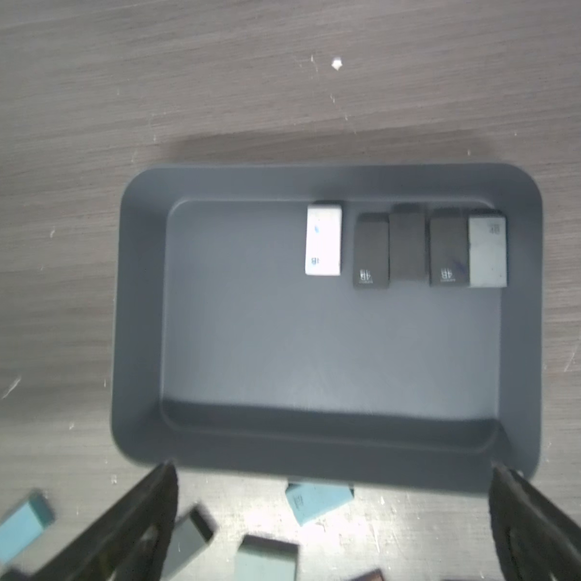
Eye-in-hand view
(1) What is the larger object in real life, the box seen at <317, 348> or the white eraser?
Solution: The box.
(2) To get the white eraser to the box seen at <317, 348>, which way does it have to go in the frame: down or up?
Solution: Down.
